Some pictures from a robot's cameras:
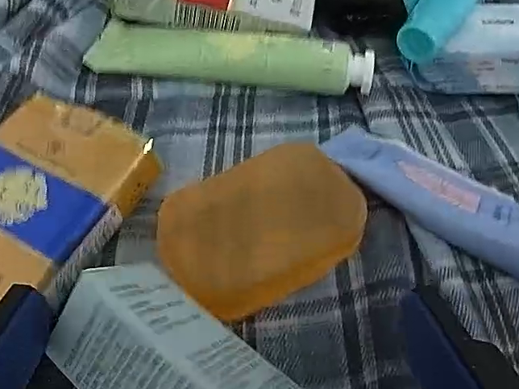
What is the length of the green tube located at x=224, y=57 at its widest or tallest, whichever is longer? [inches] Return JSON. {"result_in": 4.7}
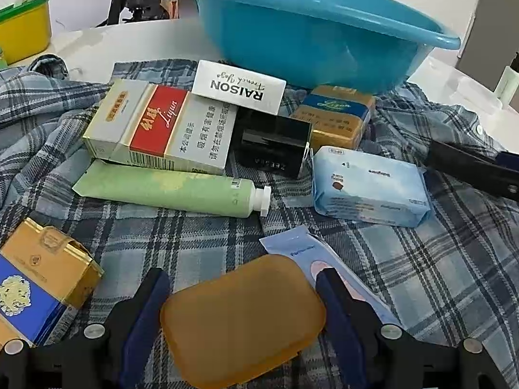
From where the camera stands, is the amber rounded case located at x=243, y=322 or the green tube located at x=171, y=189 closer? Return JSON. {"result": "amber rounded case"}
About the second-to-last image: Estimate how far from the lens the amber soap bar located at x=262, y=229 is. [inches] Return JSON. {"result_in": 5.5}
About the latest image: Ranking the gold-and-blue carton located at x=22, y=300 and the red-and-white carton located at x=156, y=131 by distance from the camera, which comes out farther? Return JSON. {"result": "red-and-white carton"}
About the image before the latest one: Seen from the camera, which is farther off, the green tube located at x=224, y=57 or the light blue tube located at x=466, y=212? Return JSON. {"result": "green tube"}
